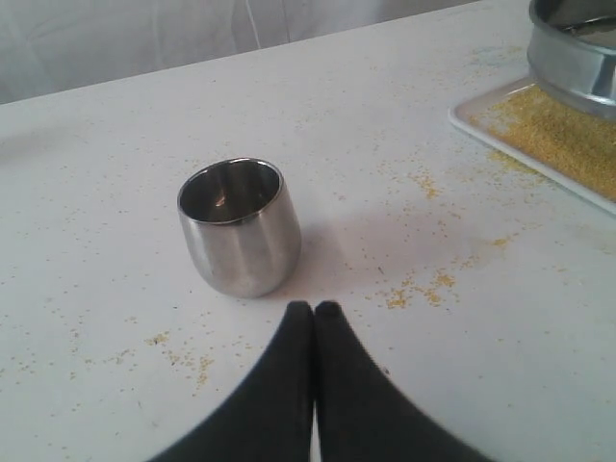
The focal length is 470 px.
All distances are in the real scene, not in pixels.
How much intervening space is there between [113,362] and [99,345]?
19mm

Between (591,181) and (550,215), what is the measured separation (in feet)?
0.163

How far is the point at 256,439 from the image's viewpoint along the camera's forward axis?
63 mm

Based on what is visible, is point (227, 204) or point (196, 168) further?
point (196, 168)

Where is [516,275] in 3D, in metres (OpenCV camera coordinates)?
(0.134, 0.042, 0.305)

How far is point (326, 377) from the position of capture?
85 millimetres

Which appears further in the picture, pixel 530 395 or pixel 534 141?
pixel 534 141

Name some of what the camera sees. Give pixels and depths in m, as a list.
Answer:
- small steel cup (239, 226): 0.269 m
- white tabletop (423, 288): 0.307 m
- tray (481, 110): 0.466 m

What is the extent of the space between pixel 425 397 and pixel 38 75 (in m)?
0.739

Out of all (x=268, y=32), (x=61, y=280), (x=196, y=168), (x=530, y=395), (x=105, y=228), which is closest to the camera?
(x=530, y=395)

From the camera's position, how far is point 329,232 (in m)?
0.360

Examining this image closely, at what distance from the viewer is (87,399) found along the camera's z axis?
27.9 cm

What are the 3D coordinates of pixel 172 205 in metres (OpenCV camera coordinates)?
(-0.117, -0.004, 0.414)

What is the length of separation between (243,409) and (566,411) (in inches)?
8.90

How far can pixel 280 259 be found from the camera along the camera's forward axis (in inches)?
11.70

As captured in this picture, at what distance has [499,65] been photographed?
1.769 feet

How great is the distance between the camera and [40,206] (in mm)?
442

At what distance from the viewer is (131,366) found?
0.293 metres
